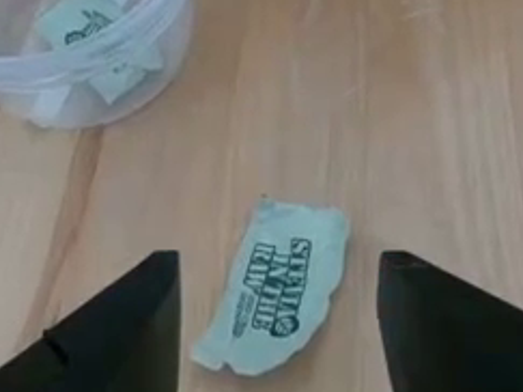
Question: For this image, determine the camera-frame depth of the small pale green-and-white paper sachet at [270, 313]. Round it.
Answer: Around 8 in

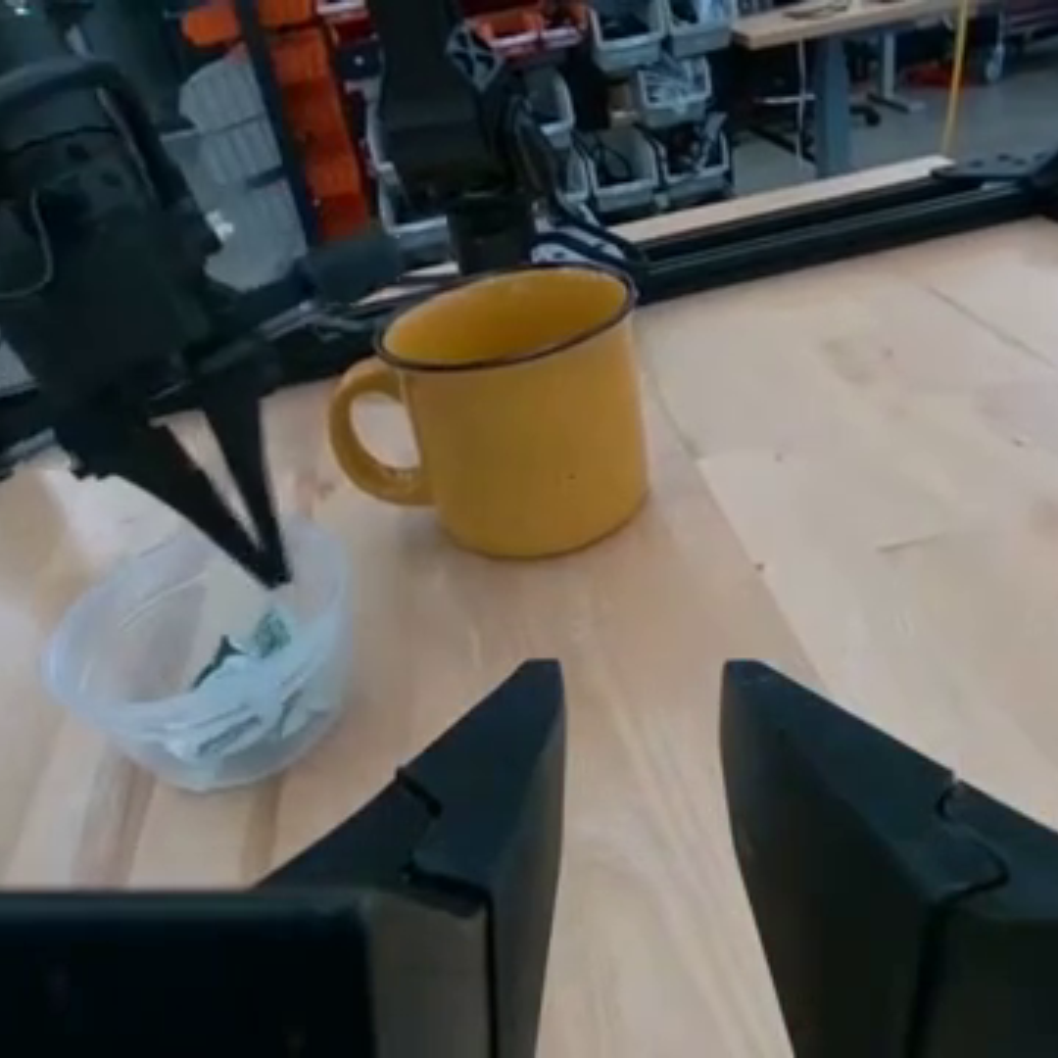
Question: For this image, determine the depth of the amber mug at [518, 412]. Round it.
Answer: Around 14 in

